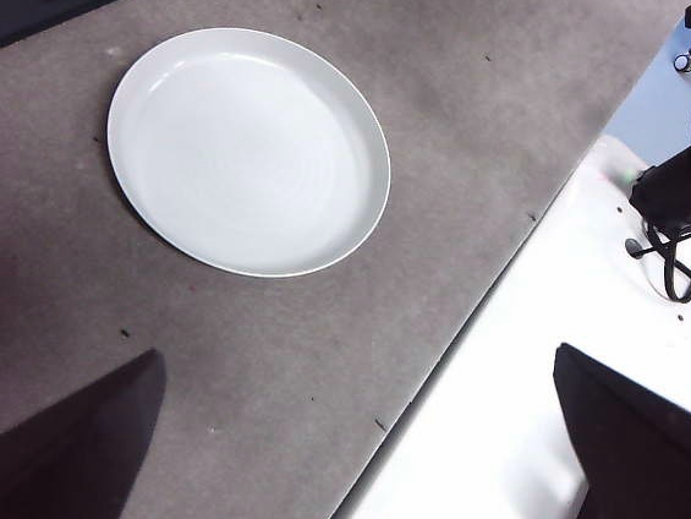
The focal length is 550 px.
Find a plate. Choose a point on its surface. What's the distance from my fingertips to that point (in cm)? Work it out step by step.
Where the fingertips would meet: at (365, 361), depth ≈ 12.3 cm
Plate: at (248, 148), depth ≈ 38.3 cm
Forward = object depth − fingertip depth = 38.3 − 12.3 = 26.0 cm
Right of the fingertips ≈ -7.9 cm
Down from the fingertips ≈ -8.4 cm
Total distance = √(forward² + right² + down²) = √(26.0² + (-7.9)² + (-8.4)²) = 28.4 cm
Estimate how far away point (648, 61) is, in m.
0.634
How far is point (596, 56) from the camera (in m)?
0.597
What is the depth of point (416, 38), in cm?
49.9
